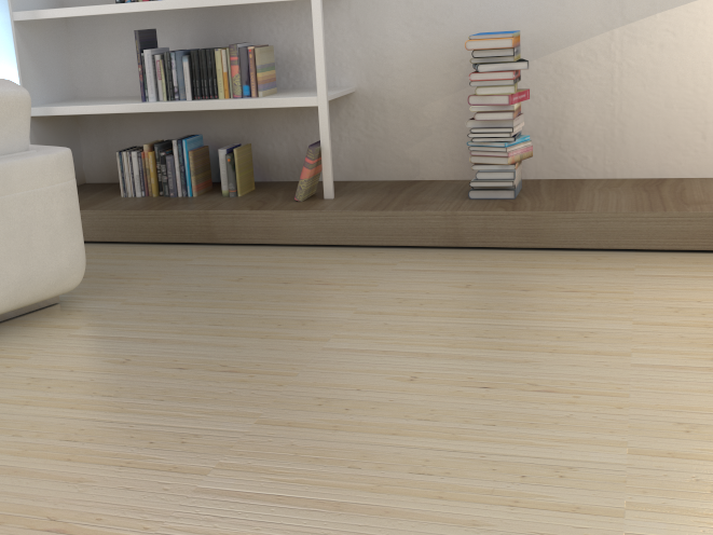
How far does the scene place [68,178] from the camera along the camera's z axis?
341cm

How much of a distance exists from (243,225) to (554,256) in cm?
136

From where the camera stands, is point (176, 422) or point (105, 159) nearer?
point (176, 422)

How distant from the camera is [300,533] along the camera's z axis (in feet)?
6.24

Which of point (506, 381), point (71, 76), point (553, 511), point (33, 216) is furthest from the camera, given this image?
point (71, 76)

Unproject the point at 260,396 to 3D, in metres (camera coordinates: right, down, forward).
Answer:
(-0.26, 0.35, 2.59)

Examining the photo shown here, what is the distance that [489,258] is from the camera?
3843 mm

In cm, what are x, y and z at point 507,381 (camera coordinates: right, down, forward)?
(41, 31, 260)

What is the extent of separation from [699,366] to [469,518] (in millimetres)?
1027

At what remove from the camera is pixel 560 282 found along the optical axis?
347 cm

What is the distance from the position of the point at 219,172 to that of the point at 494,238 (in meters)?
1.70

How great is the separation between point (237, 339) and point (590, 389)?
1.12 meters

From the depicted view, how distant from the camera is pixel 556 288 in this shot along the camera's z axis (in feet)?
11.2

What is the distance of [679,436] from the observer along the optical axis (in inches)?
88.1

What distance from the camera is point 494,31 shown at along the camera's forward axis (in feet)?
14.5

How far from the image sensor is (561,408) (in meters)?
2.42

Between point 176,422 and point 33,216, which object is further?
point 33,216

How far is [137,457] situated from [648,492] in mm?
1150

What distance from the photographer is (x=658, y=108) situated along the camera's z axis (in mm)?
4316

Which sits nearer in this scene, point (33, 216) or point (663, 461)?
point (663, 461)

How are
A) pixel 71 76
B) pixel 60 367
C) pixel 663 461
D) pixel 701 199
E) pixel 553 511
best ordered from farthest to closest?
pixel 71 76 → pixel 701 199 → pixel 60 367 → pixel 663 461 → pixel 553 511

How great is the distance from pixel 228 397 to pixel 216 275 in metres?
1.28

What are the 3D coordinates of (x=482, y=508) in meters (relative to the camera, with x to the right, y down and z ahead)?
(0.26, 0.49, 1.96)
